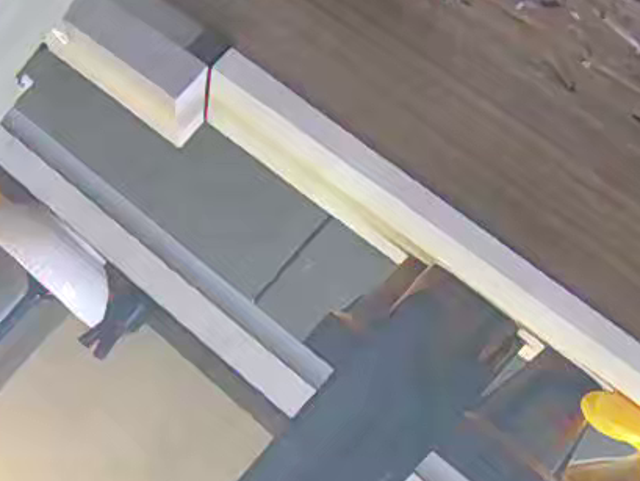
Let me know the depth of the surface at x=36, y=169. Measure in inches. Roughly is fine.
The depth is 29 inches.
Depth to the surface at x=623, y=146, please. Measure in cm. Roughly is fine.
Roughly 35 centimeters.
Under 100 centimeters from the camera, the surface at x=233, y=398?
yes
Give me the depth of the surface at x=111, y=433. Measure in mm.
The surface at x=111, y=433 sits about 599 millimeters away.
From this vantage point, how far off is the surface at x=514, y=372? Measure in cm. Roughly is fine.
The surface at x=514, y=372 sits about 57 centimeters away.
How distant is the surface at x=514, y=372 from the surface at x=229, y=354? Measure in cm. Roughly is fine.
Straight line: 20 centimeters.
